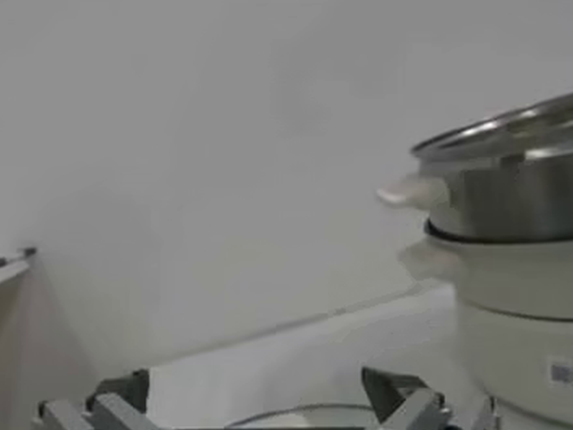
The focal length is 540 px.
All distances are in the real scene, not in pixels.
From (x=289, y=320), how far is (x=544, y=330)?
1.438 ft

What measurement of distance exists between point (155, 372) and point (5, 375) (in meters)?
0.256

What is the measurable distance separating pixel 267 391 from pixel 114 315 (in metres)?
0.305

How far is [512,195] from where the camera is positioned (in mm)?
380

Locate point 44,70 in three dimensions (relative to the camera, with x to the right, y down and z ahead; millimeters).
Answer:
(-339, -202, 726)

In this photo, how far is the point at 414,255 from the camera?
479 millimetres

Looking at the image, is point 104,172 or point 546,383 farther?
point 104,172

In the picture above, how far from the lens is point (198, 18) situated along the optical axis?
0.725m

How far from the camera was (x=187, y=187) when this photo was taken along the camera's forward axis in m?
0.753

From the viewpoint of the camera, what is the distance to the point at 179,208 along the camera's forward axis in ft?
2.481

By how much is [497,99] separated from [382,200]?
383 mm

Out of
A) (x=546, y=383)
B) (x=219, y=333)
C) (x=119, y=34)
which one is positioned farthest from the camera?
(x=219, y=333)

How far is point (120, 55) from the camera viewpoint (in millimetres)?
728

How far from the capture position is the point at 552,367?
38.7cm

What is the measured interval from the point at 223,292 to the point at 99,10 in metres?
0.426

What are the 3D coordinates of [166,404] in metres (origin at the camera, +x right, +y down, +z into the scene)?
(-0.145, 0.228, 0.615)

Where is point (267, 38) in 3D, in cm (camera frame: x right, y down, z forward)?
(-2.9, -23.5, 73.1)

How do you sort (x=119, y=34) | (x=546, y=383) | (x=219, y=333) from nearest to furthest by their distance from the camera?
(x=546, y=383) < (x=119, y=34) < (x=219, y=333)

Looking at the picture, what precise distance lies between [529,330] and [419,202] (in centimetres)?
12.3

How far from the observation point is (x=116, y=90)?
73.3 cm

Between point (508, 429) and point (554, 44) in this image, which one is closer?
point (508, 429)

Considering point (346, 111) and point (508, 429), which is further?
point (346, 111)

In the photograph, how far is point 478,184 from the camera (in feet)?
1.314
